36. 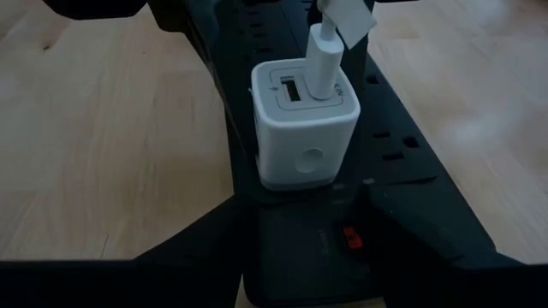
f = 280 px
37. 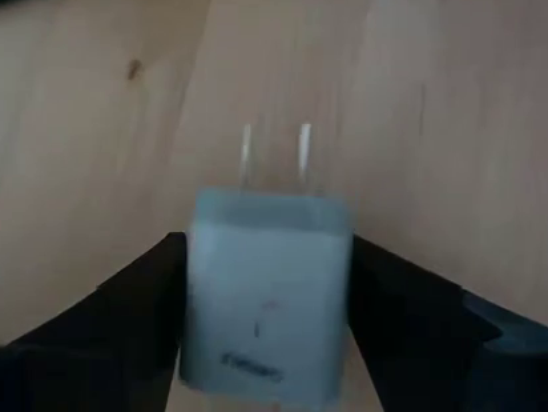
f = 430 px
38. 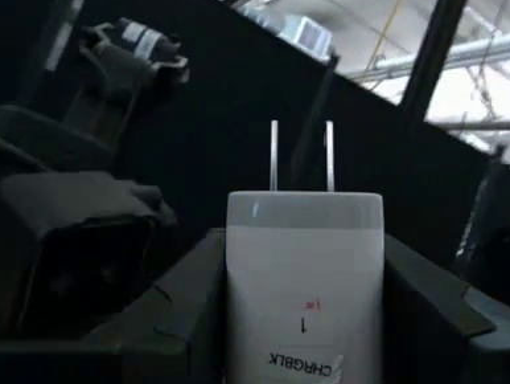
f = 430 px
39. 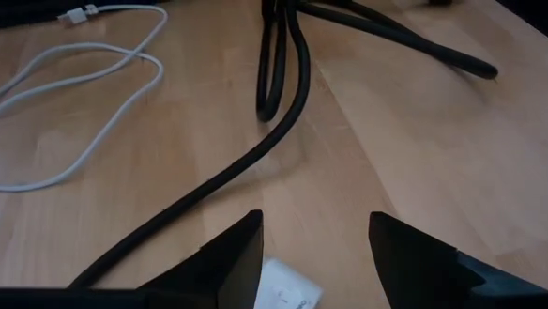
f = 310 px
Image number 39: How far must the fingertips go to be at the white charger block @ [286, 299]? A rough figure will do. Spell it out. Fifty-nine millimetres.
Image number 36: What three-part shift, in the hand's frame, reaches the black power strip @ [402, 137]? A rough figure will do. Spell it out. Right forty-eight millimetres, up eighteen millimetres, forward twenty-eight millimetres.
